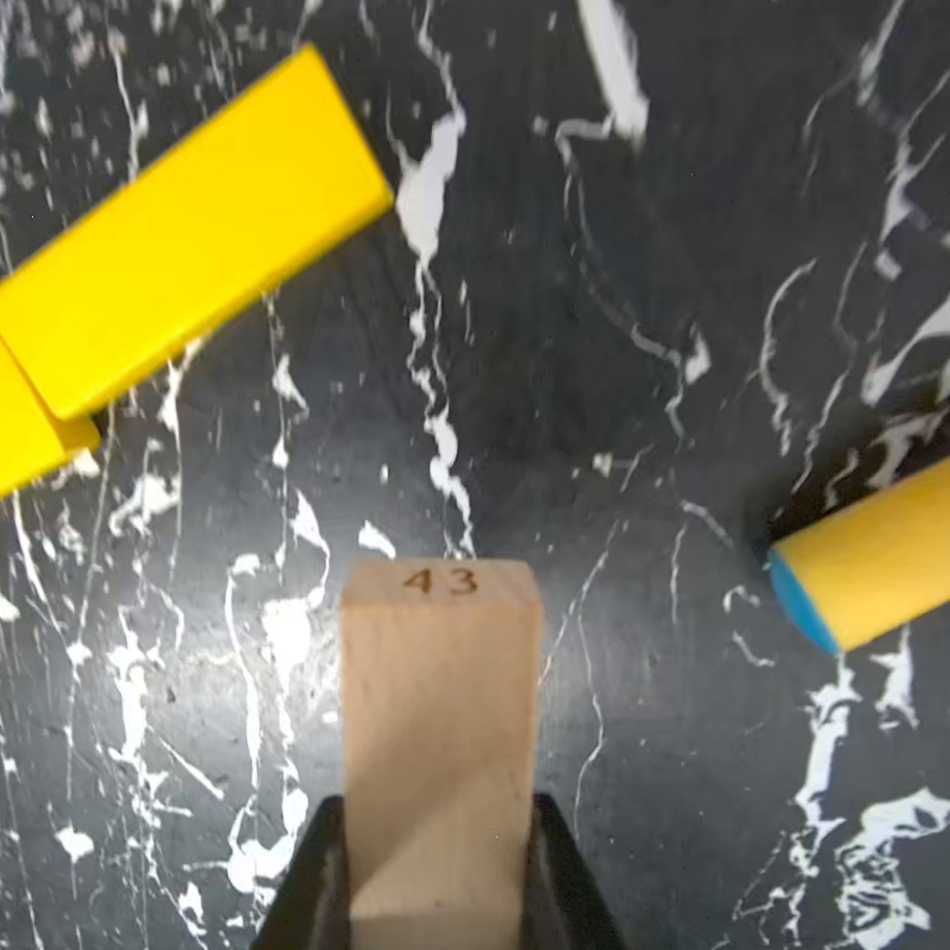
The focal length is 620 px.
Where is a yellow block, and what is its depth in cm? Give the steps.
Position in the image: (270, 184)
Edge pixels: (17, 357), (355, 121)
Span in the image = sqrt((355 - 17)**2 + (357 - 121)**2) = 412 px
Physical span ~ 9.2 cm
Depth = focal length * physical span / span in the image = 620 * 9.2 / 412 = 13.8 cm
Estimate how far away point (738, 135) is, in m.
0.132
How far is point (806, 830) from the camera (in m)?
0.170
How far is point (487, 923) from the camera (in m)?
0.081
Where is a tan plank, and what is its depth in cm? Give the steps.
Position in the image: (441, 622)
Edge pixels: (346, 788), (532, 788)
Span in the image = 532 - 346 = 186 px
Physical span ~ 2.3 cm
Depth = focal length * physical span / span in the image = 620 * 2.3 / 186 = 7.7 cm
